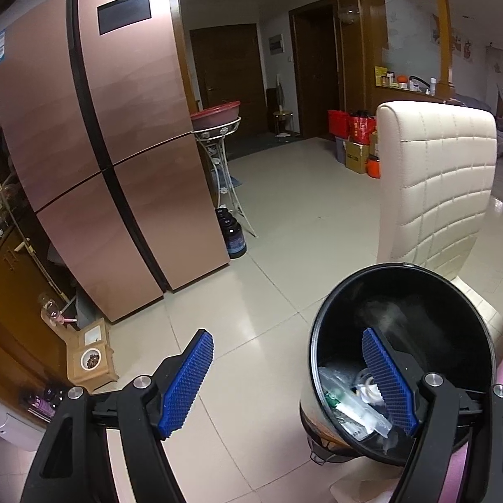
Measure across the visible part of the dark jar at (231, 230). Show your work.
True size ≈ 33.1 cm
Opposite edges: (224, 207), (240, 257)
Size in pixels = sqrt((240 - 224)^2 + (257 - 207)^2) = 52 px
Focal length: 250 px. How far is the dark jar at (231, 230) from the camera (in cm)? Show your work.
Depth = focal length * true size / size in pixels = 250 * 33.1 / 52 = 159.1 cm
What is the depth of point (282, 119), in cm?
332.5
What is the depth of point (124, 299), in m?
1.165
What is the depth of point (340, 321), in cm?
29.9
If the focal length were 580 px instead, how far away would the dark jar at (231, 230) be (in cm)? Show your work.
Depth = focal length * true size / size in pixels = 580 * 33.1 / 52 = 369.2 cm
